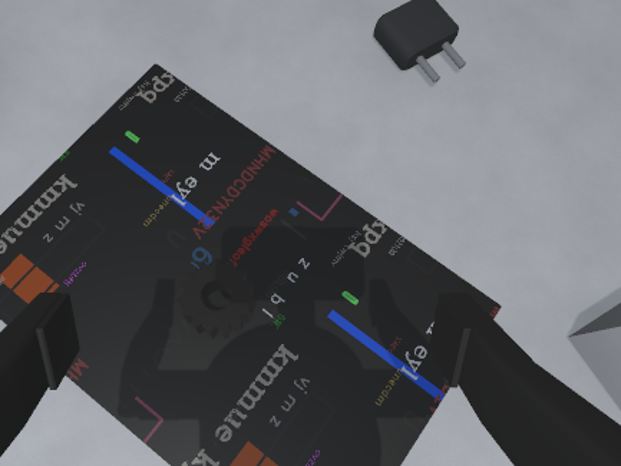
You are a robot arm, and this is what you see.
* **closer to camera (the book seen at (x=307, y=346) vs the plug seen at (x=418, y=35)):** The book.
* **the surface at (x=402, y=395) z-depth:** 21.0 cm.
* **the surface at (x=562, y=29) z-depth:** 32.0 cm.
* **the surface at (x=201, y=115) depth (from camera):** 24.8 cm.
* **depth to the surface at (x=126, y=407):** 19.4 cm.
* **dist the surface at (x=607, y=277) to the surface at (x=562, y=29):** 16.0 cm.
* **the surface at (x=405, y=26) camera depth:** 28.5 cm.
